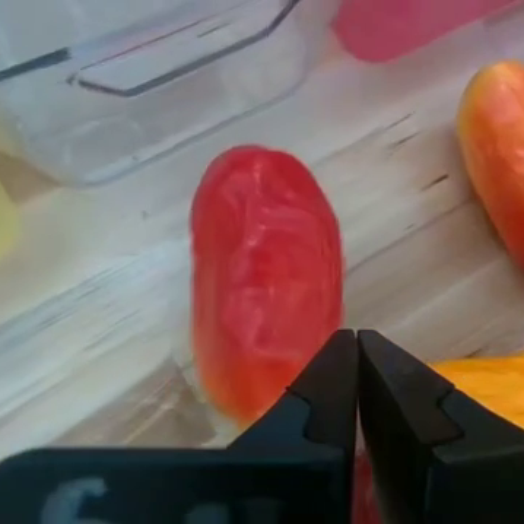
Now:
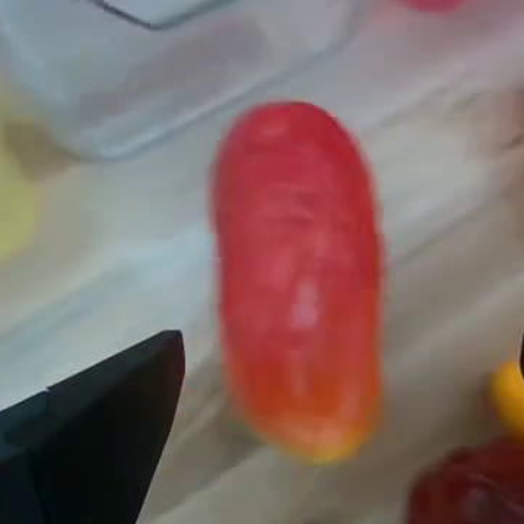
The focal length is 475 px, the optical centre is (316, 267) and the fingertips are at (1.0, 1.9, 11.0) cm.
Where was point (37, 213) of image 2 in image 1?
[20, 230]
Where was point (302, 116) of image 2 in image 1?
[273, 160]
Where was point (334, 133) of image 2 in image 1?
[301, 174]
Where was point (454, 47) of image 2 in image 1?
[393, 93]
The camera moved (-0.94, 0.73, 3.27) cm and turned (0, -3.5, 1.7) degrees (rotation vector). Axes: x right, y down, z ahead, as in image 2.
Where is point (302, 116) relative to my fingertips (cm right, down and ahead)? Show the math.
Match in image 1: (273, 160)
Lens distortion: small
Without the rotation = (273, 160) rotated by (0, 3.5, -1.7) degrees = (299, 161)
Parallax in y = 161 - 116 = 45 px
Pixels from centre = 161 - 267 = -106 px
Depth = (focal length * move down - pixels from centre * move ahead) / parallax = (475 * 0.73 - (-106) * 3.27) / 45 = (346.75 - (-346.62)) / 45 = 693.37 / 45 = 15.4 cm
Right of the camera = (x - centre x) * depth / focal length = (302 - 316) * 15.4 / 475 = -0.5 cm
Down from the camera = (y - centre y) * depth / focal length = (116 - 267) * 15.4 / 475 = -4.9 cm
From the fingertips = (right, down, depth) - fingertips = (-0.5, -4.9, 15.4) - (1.0, 1.9, 11.0) = (-1.5, -6.8, 4.4) cm
Would closing now pinch that exact spot? no
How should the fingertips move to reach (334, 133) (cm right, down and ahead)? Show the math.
Match in image 1: (301, 174)
Lens distortion: small
Without the rotation = (301, 174) rotated by (0, 3.5, -1.7) degrees = (327, 174)
Parallax in y = 174 - 133 = 41 px
Pixels from centre = 174 - 267 = -93 px
Depth = (focal length * move down - pixels from centre * move ahead) / parallax = (475 * 0.73 - (-93) * 3.27) / 41 = (346.75 - (-304.11)) / 41 = 650.86 / 41 = 15.9 cm
Right of the camera = (x - centre x) * depth / focal length = (334 - 316) * 15.9 / 475 = 0.6 cm
Down from the camera = (y - centre y) * depth / focal length = (133 - 267) * 15.9 / 475 = -4.5 cm
From the fingertips = (right, down, depth) - fingertips = (0.6, -4.5, 15.9) - (1.0, 1.9, 11.0) = (-0.4, -6.4, 4.9) cm
Would closing now pinch that exact spot? no
